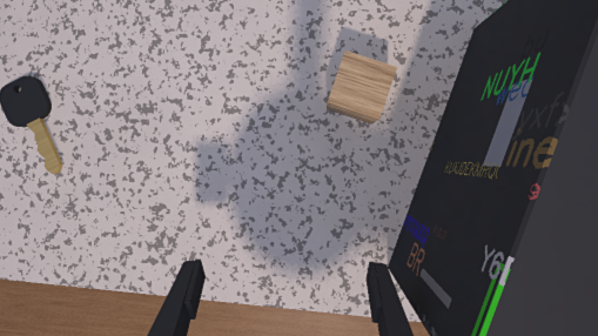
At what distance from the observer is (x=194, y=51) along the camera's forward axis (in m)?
0.18

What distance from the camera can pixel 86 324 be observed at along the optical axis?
3.529 feet

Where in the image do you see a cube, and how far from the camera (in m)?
(361, 87), 0.153 m

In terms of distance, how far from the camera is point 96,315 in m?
1.07

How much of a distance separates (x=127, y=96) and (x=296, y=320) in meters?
0.98

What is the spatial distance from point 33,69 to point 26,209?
0.07m

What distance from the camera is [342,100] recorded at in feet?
0.51

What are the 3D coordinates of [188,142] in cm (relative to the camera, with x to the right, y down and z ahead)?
(-5.5, -1.3, 18.1)

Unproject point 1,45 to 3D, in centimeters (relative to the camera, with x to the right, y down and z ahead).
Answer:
(-15.4, -6.3, 18.6)

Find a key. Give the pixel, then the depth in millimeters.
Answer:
[31, 115], 182 millimeters

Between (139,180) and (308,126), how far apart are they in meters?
0.09

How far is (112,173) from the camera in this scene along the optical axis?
0.18 meters

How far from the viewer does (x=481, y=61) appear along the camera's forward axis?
0.15m

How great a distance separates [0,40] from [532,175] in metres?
0.24

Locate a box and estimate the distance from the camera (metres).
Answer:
(552, 177), 0.083 metres

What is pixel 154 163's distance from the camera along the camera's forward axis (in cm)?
18.3

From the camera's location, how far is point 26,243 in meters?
0.19
